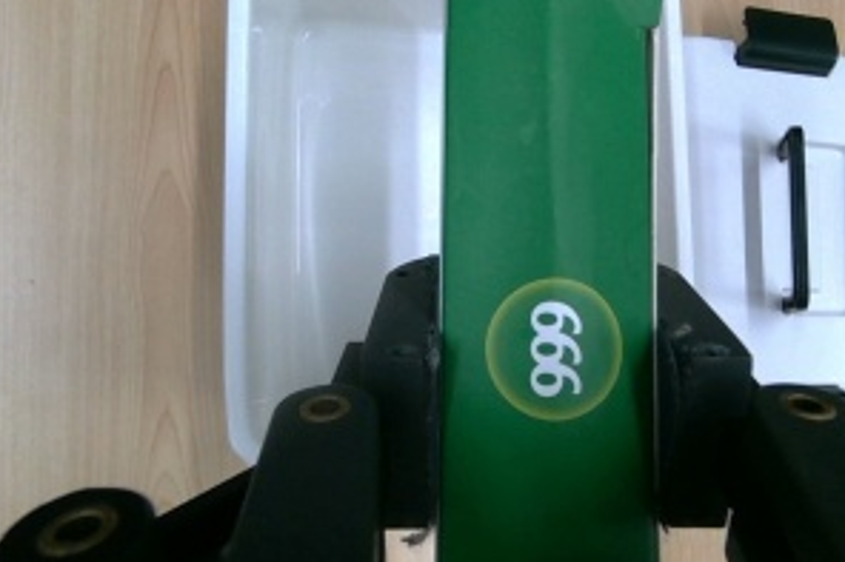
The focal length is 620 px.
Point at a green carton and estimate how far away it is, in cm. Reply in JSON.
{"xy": [549, 266], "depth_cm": 8.2}
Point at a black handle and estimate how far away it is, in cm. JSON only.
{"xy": [792, 141], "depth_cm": 34.7}
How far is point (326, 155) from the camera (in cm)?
34.7
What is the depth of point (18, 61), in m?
0.32
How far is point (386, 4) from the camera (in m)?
0.34
